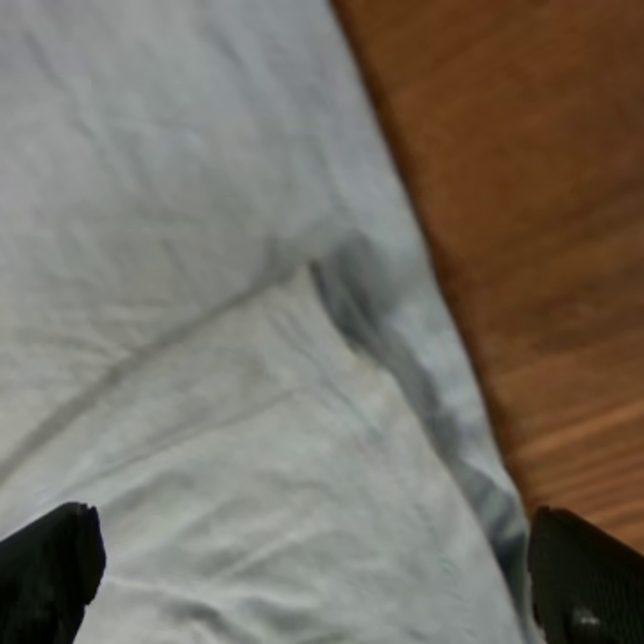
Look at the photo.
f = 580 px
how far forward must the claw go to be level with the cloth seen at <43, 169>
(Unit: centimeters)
9.1 centimeters or so.
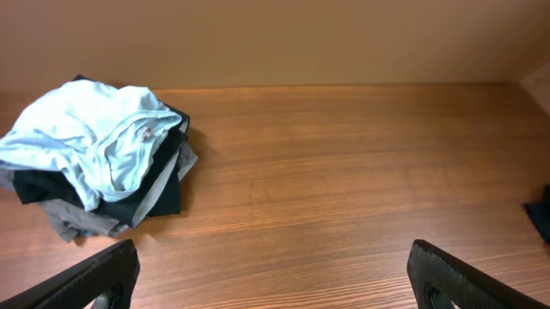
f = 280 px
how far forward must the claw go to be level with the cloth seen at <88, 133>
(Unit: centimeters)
32.2 centimeters or so.
